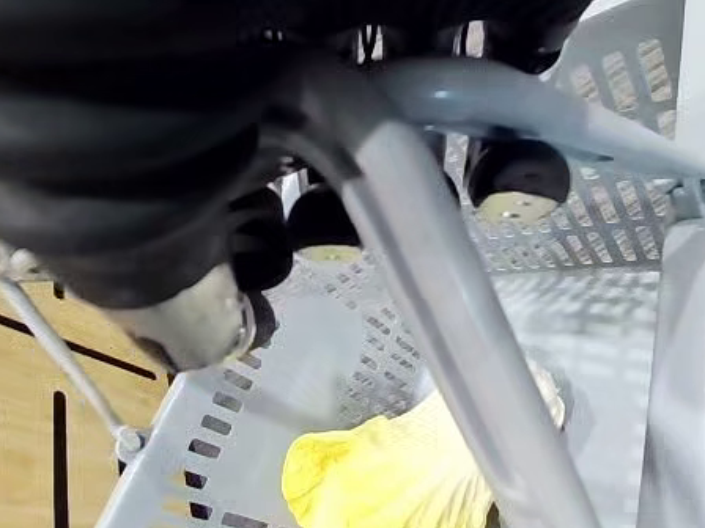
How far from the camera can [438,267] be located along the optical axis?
0.221 feet

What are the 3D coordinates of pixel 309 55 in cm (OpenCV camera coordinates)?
(-0.6, -2.8, 6.3)

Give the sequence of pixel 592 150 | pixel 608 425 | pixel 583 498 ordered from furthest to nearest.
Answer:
pixel 608 425 > pixel 592 150 > pixel 583 498

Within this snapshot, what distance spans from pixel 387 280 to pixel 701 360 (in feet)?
0.446

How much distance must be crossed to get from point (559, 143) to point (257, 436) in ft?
0.893

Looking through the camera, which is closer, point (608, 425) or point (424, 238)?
point (424, 238)

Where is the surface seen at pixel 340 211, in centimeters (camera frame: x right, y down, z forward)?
(-0.3, -1.2, 11.0)

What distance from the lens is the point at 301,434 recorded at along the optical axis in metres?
0.334

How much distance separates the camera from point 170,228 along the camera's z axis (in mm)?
65

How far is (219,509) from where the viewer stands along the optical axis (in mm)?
291

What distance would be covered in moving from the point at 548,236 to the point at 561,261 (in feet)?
0.086

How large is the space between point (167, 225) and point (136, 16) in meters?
0.028

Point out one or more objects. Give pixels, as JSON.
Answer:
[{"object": "yellow vegetable", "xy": [384, 497]}]

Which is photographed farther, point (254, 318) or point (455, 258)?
point (254, 318)

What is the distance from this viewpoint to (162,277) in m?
0.072

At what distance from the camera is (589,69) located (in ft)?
0.886

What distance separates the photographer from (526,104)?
3.46 inches

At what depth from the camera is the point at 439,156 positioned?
9.8 cm
